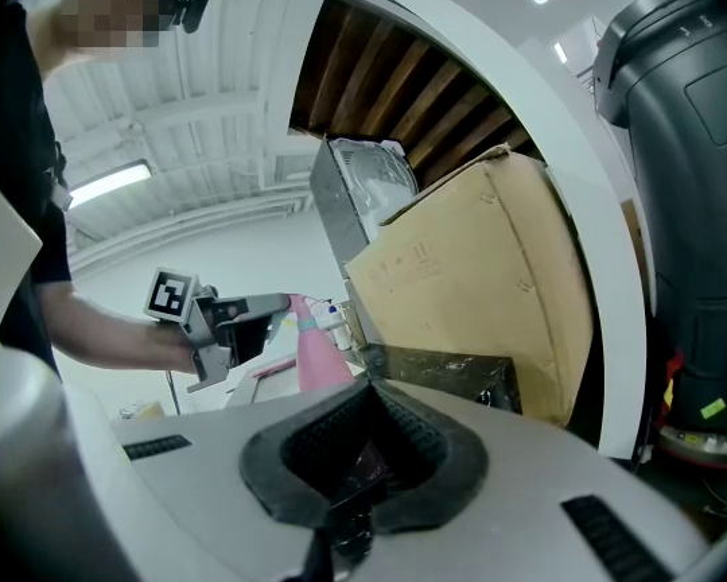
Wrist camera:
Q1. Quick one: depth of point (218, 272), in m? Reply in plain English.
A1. The scene depth at point (218, 272) is 2.3 m.

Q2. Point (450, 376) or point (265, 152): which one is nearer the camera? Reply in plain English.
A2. Measured from the camera, the closer of point (450, 376) and point (265, 152) is point (450, 376).

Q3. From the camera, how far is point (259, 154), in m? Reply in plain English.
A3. Point (259, 154) appears at a camera distance of 1.6 m.

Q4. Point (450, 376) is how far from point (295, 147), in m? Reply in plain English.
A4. Measured in 3D, the distance from point (295, 147) to point (450, 376) is 2.3 m.

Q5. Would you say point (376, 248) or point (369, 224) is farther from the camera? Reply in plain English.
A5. Between point (376, 248) and point (369, 224), the more distant from the lens is point (369, 224).

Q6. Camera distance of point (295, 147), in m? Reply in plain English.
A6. The camera sees point (295, 147) at a depth of 1.8 m.

